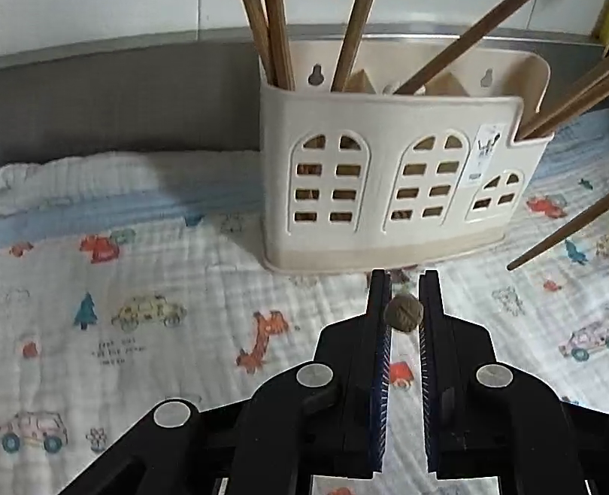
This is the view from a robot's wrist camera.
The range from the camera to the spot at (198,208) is 358 mm.
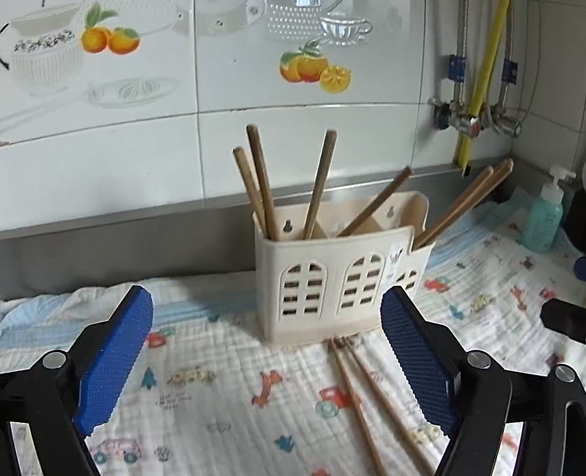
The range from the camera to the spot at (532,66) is 508 mm.
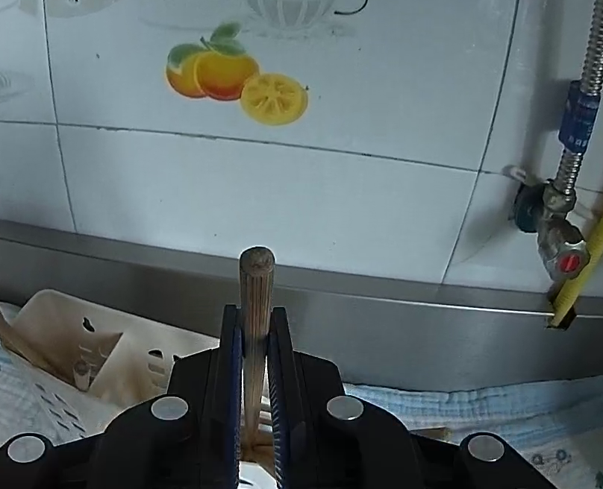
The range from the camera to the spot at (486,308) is 365 mm.
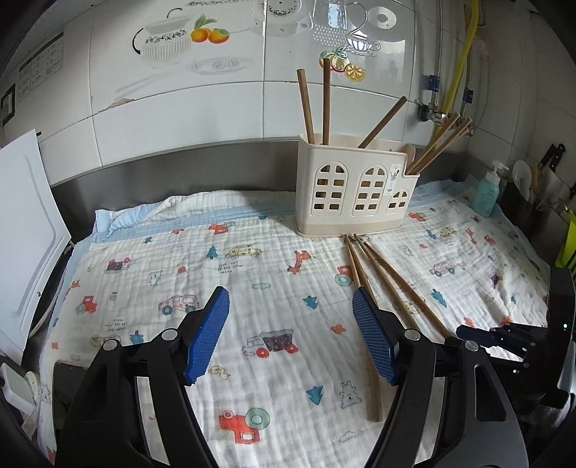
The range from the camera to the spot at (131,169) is 311 mm.
